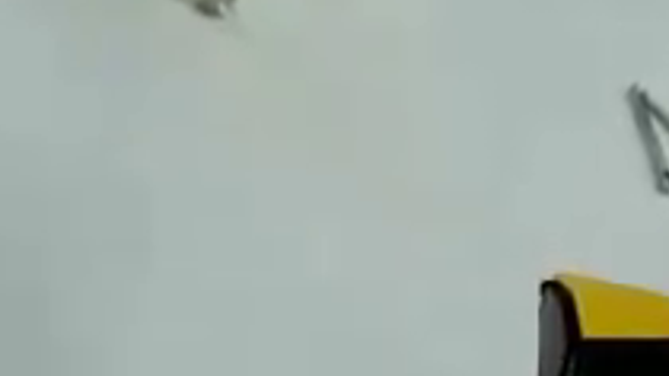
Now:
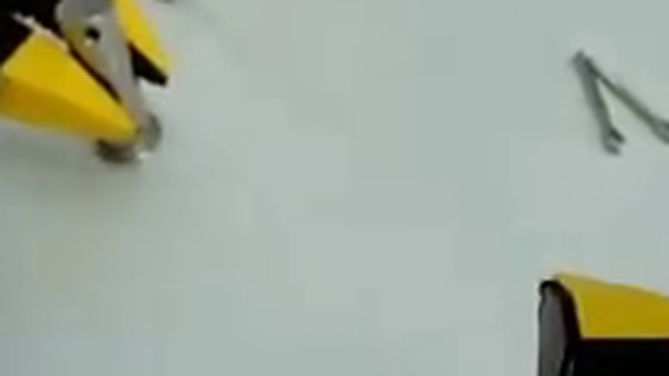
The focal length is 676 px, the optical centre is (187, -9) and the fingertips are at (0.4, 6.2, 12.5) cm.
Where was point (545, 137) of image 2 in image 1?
[594, 172]
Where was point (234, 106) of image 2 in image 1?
[276, 123]
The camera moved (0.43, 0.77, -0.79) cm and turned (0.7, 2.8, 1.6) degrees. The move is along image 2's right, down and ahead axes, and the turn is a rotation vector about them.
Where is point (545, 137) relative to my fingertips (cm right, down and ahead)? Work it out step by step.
Match in image 1: (594, 172)
Lens distortion: too large to triangulate
Depth by eye ~ 21.3 cm
Right of the camera ~ 12.8 cm
Down from the camera ~ 5.2 cm
From the fingertips = (right, down, depth) - fingertips = (12.8, 5.2, 21.3) - (0.4, 6.2, 12.5) = (12.4, -1.0, 8.8) cm
Between the fingers? no
